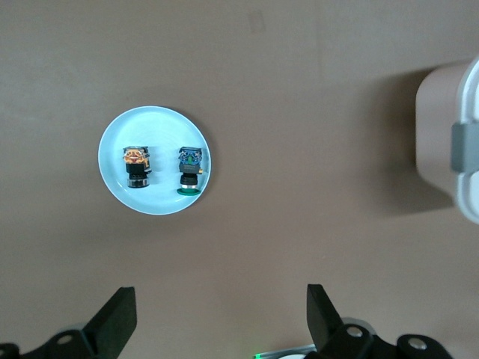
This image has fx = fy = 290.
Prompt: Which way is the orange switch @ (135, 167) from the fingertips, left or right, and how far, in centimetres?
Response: left 16.3 cm

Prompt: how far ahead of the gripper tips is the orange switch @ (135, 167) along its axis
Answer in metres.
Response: 0.313 m

